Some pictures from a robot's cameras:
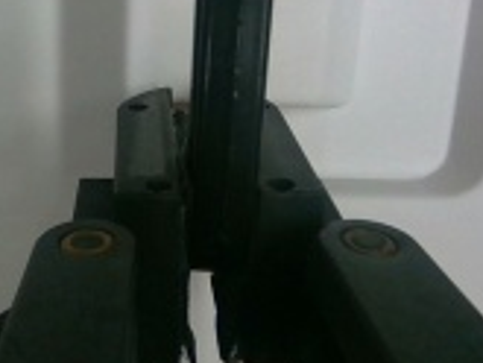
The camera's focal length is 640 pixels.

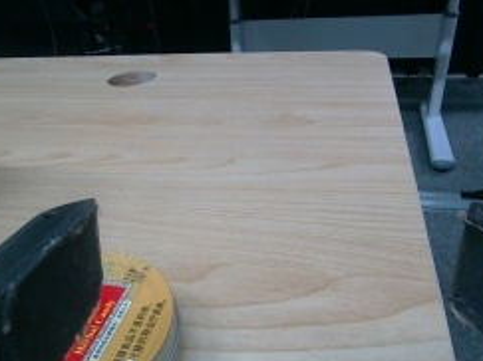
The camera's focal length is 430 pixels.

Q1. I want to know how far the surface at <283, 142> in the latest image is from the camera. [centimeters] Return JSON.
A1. {"result_cm": 29.9}

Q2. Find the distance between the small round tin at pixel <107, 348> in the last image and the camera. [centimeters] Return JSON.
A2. {"result_cm": 12.9}

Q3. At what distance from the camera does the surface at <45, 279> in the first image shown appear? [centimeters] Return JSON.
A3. {"result_cm": 6.7}

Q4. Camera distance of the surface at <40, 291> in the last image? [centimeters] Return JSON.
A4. {"result_cm": 6.9}

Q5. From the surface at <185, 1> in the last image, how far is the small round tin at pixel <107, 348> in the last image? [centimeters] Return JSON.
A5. {"result_cm": 198.7}

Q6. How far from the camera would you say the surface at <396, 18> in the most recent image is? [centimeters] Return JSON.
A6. {"result_cm": 153.8}

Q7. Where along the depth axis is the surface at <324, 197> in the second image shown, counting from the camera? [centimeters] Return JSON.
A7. {"result_cm": 23.7}

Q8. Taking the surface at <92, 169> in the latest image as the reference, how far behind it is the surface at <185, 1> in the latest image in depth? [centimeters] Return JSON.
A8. {"result_cm": 164.0}

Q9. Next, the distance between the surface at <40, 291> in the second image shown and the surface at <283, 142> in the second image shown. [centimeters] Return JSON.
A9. {"result_cm": 24.3}

